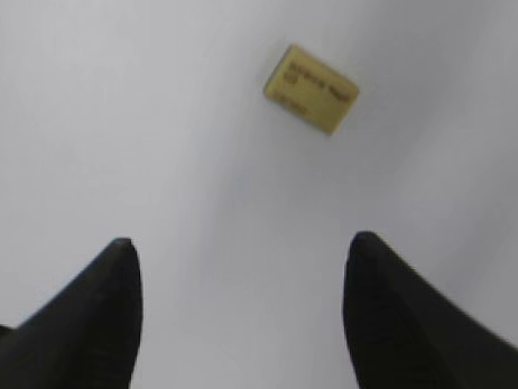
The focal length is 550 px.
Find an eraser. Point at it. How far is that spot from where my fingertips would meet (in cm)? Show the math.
Where the fingertips would meet: pixel (247, 277), depth ≈ 12.1 cm
Eraser: pixel (311, 89), depth ≈ 21.1 cm
Forward = object depth - fingertip depth = 21.1 - 12.1 = 9.0 cm
Right of the fingertips ≈ 2.4 cm
Down from the fingertips ≈ -5.4 cm
Straight-line distance = sqrt(forward^2 + right^2 + down^2) = sqrt(9.0^2 + 2.4^2 + (-5.4)^2) = 10.8 cm
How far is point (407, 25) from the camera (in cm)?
21.4
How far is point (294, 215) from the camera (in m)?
0.242
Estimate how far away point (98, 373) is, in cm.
8.9
